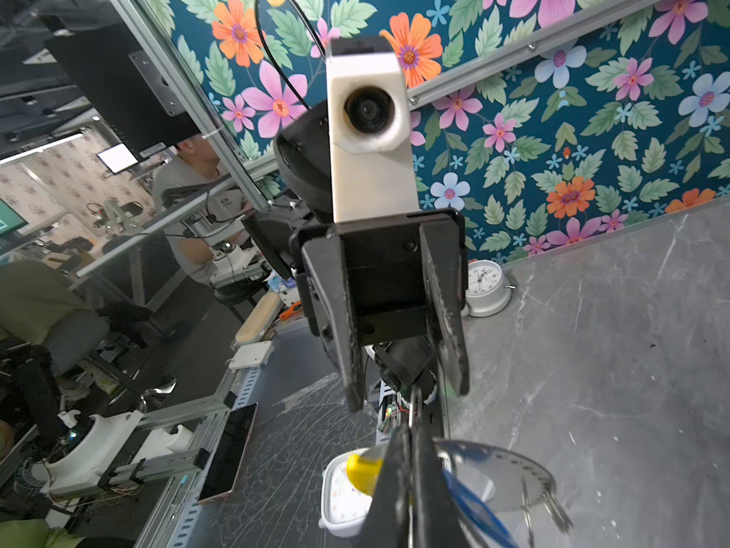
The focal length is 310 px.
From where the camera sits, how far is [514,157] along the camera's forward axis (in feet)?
1.97

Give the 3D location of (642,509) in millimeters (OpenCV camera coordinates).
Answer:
(310, 249, 309)

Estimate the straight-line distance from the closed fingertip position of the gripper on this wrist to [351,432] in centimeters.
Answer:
51.2

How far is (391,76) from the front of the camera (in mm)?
120

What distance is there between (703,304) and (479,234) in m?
0.42

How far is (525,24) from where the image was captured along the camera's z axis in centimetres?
47.4

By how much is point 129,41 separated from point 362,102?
2.573 feet

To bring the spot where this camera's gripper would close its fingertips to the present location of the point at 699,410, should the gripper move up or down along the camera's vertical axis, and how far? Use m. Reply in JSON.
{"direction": "down", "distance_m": 0.116}

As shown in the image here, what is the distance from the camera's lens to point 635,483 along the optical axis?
326mm

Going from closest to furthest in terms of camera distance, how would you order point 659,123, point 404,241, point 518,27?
point 404,241 → point 518,27 → point 659,123

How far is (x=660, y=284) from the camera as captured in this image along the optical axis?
1.528ft

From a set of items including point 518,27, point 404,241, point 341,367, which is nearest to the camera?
point 341,367

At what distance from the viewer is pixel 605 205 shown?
625 mm

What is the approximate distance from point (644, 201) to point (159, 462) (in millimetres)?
1178

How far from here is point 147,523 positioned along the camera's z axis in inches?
25.50

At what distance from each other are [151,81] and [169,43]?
163 mm

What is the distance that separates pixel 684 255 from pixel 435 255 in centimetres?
63.9

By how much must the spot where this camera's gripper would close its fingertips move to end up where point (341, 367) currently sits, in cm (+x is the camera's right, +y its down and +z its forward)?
(-2.1, -1.4, 2.5)

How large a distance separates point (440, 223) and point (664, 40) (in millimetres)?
662

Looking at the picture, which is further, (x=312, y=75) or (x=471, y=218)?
(x=471, y=218)

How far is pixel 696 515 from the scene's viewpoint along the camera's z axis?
284 millimetres

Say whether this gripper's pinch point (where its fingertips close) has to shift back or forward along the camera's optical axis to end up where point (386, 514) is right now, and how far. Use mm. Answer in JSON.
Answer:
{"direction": "back", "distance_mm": 31}

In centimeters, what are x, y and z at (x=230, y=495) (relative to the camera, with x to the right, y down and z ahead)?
(-23.0, 36.4, 59.5)

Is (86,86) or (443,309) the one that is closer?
(443,309)

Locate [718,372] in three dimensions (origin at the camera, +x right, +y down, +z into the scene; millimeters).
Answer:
(470, 125, 348)

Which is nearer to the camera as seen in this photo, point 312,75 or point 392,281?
point 392,281

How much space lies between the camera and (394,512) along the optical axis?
0.209ft
